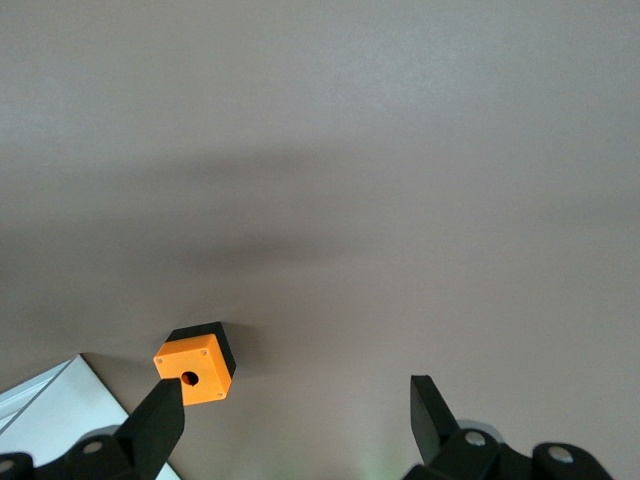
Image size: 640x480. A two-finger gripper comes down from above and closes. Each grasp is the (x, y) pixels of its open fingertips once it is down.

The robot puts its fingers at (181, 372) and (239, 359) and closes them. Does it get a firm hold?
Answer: Yes

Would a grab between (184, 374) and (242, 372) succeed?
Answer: Yes

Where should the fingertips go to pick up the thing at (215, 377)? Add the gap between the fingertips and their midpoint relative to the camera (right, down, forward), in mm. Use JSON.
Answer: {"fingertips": [[183, 375], [243, 369]], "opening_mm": 81, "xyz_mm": [-143, 172, 506]}

